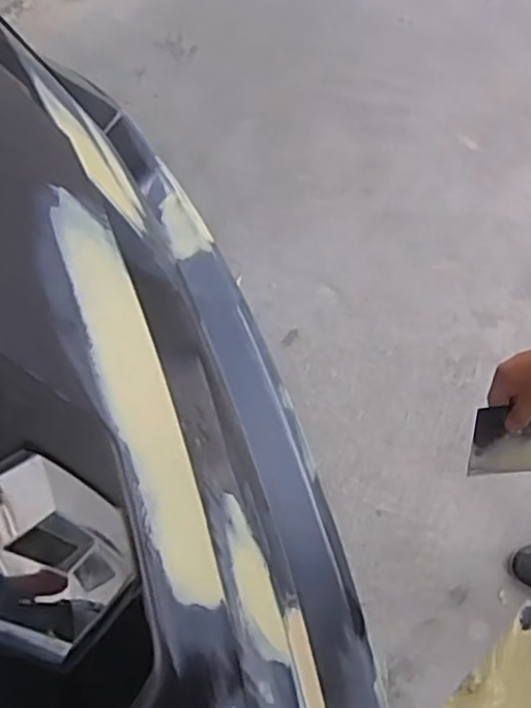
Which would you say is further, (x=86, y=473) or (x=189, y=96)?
(x=189, y=96)

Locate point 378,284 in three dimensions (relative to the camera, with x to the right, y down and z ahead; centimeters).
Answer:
(24.5, -15.1, 144.0)

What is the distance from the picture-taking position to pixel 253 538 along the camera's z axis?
0.67 metres

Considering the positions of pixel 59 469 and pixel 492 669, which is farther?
pixel 59 469

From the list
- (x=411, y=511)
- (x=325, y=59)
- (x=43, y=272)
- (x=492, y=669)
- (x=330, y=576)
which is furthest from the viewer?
(x=325, y=59)

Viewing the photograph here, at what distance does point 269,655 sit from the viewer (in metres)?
0.62

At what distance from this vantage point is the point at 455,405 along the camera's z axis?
1352 mm

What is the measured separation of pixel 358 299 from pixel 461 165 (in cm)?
37.9

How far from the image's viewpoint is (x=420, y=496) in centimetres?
132.6

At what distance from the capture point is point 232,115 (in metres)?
1.64

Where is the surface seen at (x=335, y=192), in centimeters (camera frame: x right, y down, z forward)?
(15.9, -36.0, 148.9)

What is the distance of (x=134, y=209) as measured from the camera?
0.74m

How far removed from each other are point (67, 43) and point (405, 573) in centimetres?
145.4

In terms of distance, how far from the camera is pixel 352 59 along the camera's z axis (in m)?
1.61

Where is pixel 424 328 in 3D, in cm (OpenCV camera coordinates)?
(34.0, -5.4, 141.0)

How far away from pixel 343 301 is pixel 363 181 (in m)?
0.28

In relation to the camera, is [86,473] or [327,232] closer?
[86,473]

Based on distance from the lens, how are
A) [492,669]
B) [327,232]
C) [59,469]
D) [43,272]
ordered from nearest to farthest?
[492,669] → [59,469] → [43,272] → [327,232]

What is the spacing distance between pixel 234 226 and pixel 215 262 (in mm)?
552

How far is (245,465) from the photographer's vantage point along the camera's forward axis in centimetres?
72.0

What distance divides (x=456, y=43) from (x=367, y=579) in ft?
4.02

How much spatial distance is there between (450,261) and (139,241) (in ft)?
2.91

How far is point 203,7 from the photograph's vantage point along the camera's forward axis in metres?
1.75
